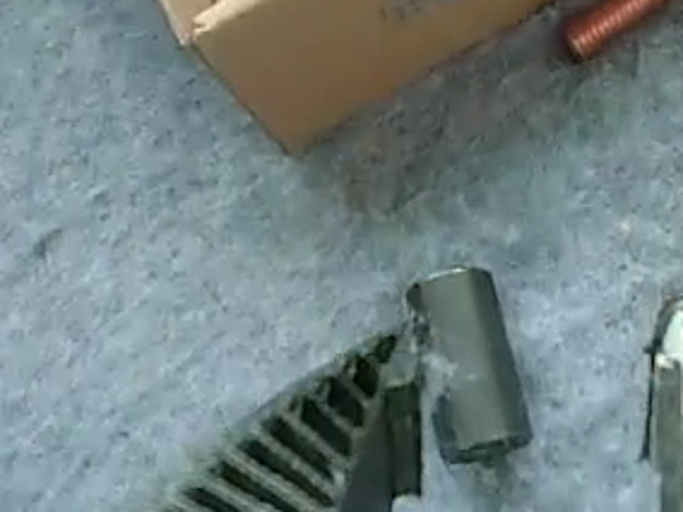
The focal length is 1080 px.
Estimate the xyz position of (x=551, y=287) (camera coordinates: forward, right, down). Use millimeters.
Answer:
(216, 42, 6)

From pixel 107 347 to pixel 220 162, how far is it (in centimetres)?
4.7

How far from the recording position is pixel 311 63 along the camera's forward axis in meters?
0.217

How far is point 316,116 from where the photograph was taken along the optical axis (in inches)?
9.26

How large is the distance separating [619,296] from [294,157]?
0.260ft

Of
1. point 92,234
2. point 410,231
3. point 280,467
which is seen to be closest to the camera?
point 280,467

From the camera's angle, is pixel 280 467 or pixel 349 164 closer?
pixel 280 467

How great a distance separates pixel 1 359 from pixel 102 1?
9.0 centimetres

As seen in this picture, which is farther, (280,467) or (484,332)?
(484,332)

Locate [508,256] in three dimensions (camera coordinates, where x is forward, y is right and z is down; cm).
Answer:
(22.1, 3.4, 0.0)

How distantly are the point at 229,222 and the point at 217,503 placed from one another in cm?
14.7

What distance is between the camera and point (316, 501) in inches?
4.09

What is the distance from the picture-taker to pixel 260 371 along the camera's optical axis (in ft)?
0.758

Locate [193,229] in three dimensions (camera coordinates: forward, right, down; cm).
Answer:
(24.7, -3.2, -0.6)

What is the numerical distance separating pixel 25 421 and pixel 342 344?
0.234 feet

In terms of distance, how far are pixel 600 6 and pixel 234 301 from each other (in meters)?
0.100

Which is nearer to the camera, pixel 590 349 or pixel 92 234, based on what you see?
pixel 590 349

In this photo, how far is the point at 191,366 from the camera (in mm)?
237

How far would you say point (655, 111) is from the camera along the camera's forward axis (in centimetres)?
21.9

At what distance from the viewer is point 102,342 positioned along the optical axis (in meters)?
0.246

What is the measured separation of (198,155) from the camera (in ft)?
0.829

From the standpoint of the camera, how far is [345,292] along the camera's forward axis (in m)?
0.230

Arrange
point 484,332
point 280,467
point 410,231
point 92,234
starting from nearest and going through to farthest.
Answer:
point 280,467 < point 484,332 < point 410,231 < point 92,234
